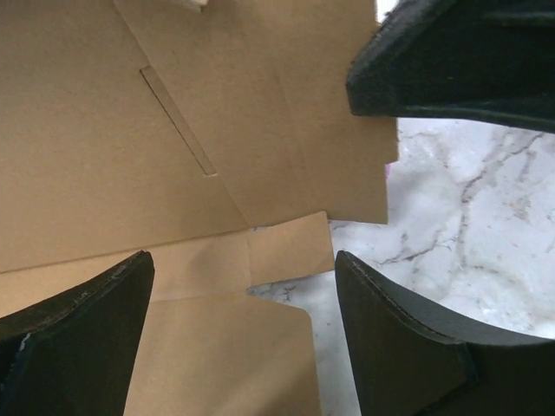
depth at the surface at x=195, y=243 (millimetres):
193
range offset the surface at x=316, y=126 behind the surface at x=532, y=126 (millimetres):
43
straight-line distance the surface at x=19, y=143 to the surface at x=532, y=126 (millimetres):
153
